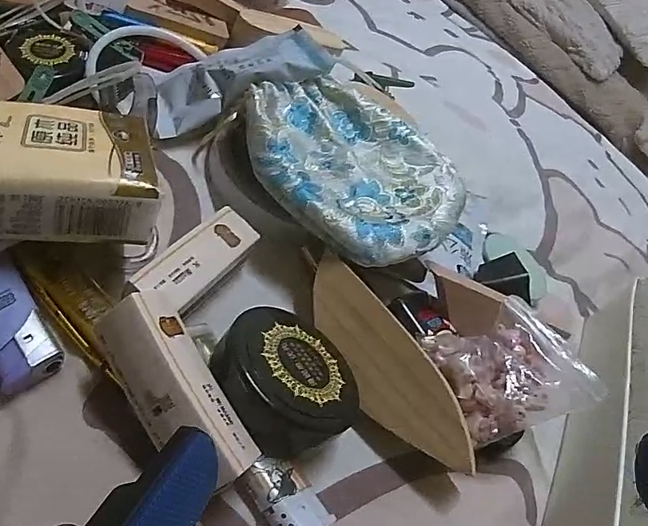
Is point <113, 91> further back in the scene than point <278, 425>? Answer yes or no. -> yes
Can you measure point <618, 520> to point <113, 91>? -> 26.0 centimeters
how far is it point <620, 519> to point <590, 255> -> 27.9 centimeters
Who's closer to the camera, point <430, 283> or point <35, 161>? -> point <35, 161>
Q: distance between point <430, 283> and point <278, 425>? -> 11.1 centimeters
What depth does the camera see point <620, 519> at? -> 13.0 centimeters
